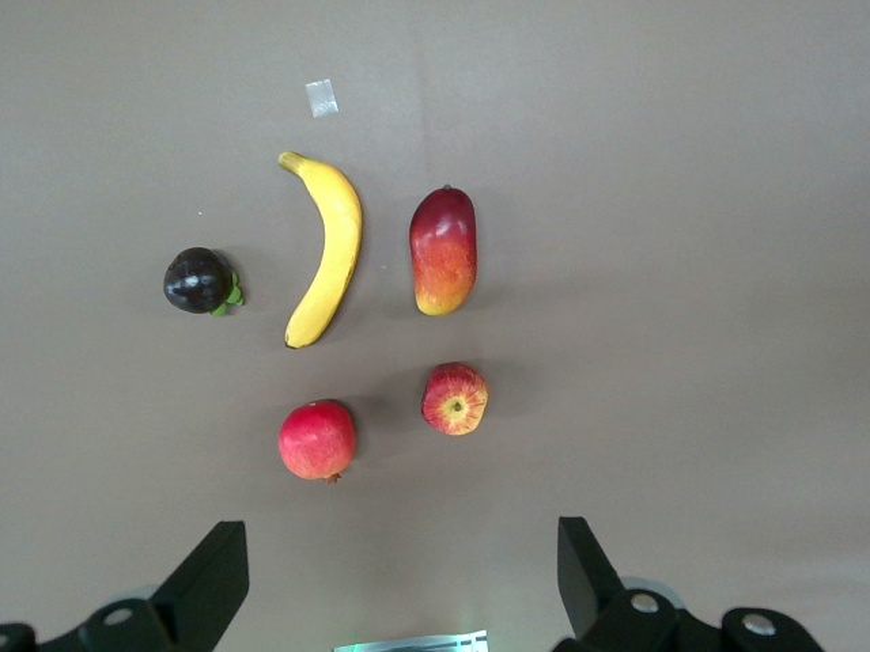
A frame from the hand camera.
How far must the end effector move forward until its tips are level with the apple?
13.8 inches ahead.

How big is the sideways gap from the hand to the apple, and which way?
Close to 1.0 inches to the right.

In which direction and by how much should the end effector translate sideways to align with the long yellow banana?
Close to 3.8 inches to the left.

how far in front of the tool tip is the long yellow banana, along the approach
Something like 13.7 inches.

Going by the picture from the wrist, should the gripper shift up or shift down to point at the long yellow banana?
The gripper should go up.

